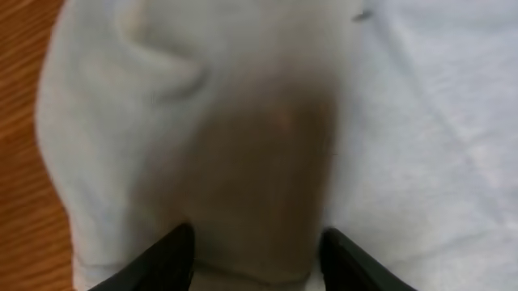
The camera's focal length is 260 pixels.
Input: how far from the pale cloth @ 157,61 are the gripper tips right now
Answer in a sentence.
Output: From the end effector fingertips to the pale cloth @ 157,61 it is 3.0 inches.
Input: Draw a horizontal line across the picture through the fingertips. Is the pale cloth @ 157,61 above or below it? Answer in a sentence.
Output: In the picture, the pale cloth @ 157,61 is above the fingertips.
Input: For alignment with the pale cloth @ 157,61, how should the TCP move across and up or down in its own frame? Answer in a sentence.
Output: To center the pale cloth @ 157,61 on the tool axis, the gripper moves 1.5 inches left and 2.2 inches up.
